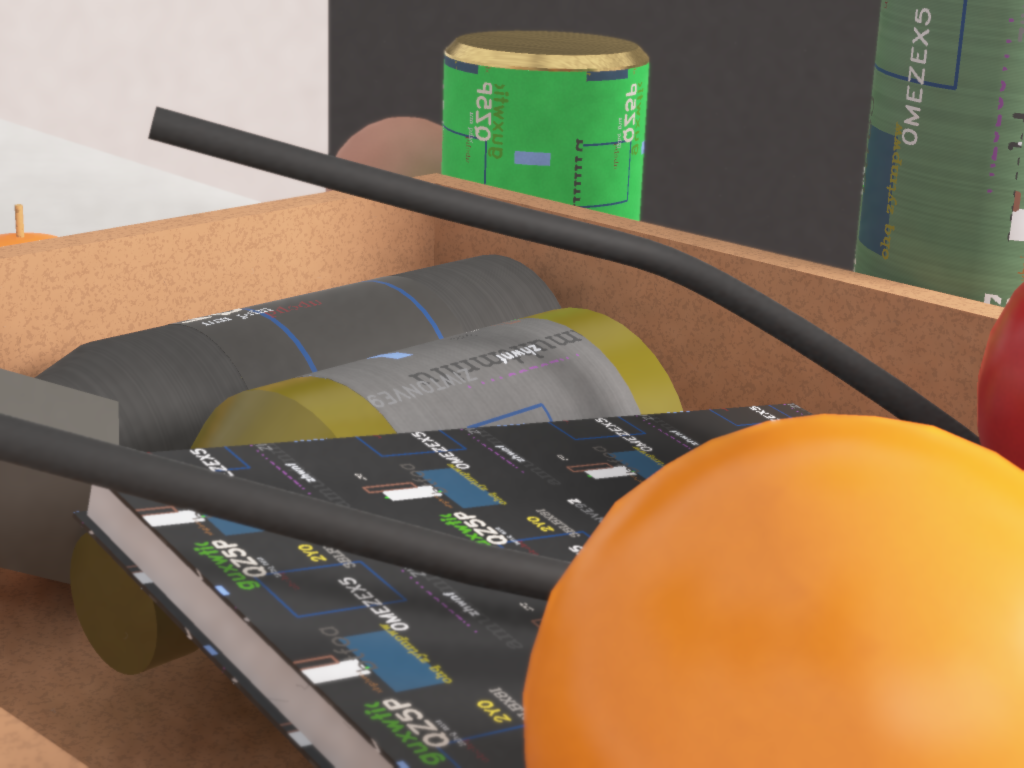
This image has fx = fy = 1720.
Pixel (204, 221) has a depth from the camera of 490 mm.
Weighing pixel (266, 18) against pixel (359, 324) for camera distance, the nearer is pixel (359, 324).
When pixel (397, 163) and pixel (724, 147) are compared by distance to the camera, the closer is pixel (397, 163).
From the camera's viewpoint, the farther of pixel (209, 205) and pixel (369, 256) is pixel (209, 205).
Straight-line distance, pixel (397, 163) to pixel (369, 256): 159 mm.
